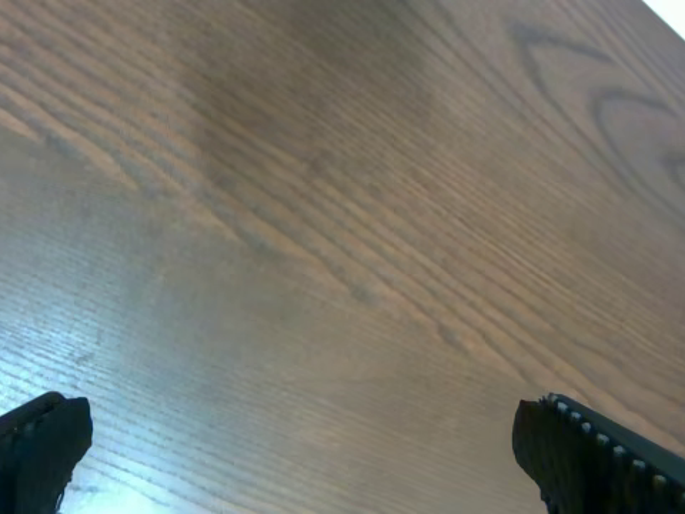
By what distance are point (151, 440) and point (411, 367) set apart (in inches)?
7.66

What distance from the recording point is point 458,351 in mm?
380

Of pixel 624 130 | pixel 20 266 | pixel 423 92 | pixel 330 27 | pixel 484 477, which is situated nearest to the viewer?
pixel 20 266

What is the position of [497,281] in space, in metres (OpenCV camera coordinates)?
(0.126, 0.020, 0.390)

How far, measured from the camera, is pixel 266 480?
1.068 ft

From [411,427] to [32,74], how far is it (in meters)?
0.355

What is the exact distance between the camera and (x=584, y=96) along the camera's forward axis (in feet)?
1.355

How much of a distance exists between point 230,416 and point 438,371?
16.6 cm

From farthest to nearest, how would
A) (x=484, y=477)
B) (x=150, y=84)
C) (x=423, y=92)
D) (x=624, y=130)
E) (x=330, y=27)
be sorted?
(x=624, y=130)
(x=484, y=477)
(x=423, y=92)
(x=330, y=27)
(x=150, y=84)

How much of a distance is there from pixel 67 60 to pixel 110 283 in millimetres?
136

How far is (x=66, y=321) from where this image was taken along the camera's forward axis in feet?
0.889

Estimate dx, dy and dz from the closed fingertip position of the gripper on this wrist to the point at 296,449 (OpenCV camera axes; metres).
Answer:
(-0.025, 0.105, 0.238)

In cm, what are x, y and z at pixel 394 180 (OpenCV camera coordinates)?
(3.8, -5.7, 34.9)

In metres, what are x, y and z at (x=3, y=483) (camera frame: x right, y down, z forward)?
(-0.053, 0.036, 0.068)

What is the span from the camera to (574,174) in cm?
41.4

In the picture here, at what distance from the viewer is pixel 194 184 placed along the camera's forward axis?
11.61 inches

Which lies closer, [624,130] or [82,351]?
[82,351]

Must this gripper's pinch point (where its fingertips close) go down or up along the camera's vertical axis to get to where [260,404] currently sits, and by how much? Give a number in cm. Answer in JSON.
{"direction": "down", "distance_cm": 7.0}

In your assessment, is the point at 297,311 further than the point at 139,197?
Yes

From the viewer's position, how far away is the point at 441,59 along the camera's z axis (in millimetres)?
358

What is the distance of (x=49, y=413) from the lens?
79 mm

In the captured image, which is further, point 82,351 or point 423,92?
point 423,92

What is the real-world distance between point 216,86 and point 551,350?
0.348 m

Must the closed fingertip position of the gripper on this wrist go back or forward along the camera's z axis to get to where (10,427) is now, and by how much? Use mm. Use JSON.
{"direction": "back", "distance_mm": 26}

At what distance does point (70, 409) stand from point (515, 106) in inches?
15.27

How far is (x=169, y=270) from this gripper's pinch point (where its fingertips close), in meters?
0.224

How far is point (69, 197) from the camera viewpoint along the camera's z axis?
0.877ft
